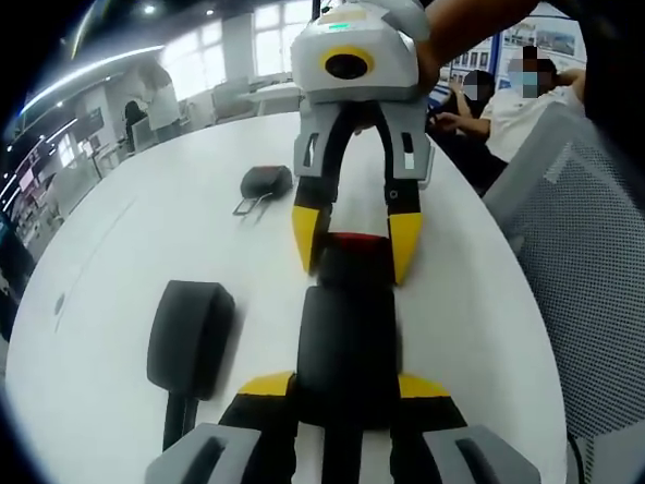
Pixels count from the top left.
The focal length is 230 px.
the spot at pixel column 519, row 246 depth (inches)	7.5
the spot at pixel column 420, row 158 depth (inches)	5.5
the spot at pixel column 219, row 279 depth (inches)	6.8
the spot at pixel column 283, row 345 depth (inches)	5.2
